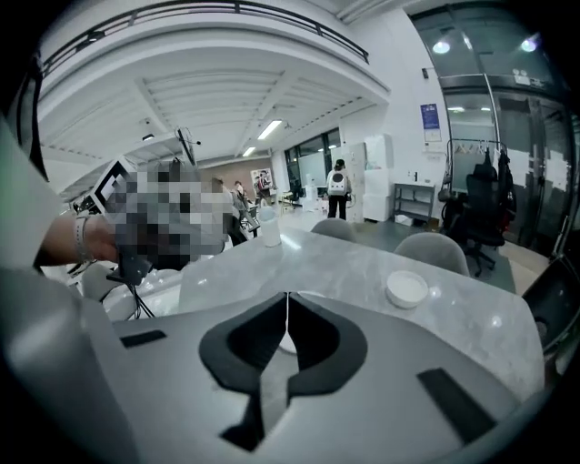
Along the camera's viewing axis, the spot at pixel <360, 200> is 277.3 cm out.
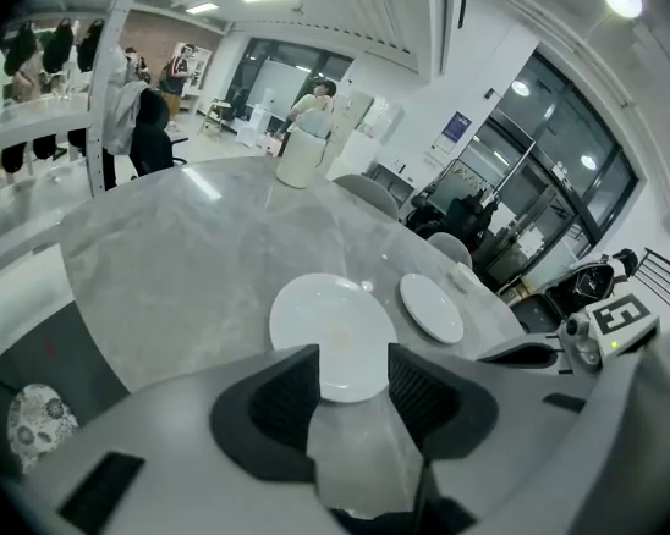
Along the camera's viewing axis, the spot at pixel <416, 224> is 280.0 cm out.
